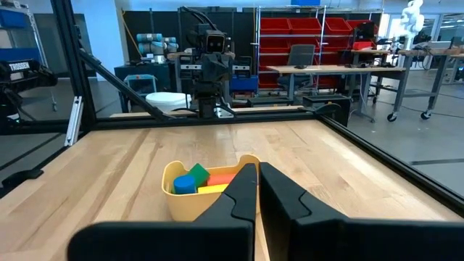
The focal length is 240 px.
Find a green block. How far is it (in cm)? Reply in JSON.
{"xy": [200, 174], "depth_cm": 37.4}
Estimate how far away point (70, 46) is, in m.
0.62
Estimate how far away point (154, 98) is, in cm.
214.5
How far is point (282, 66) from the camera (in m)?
3.63
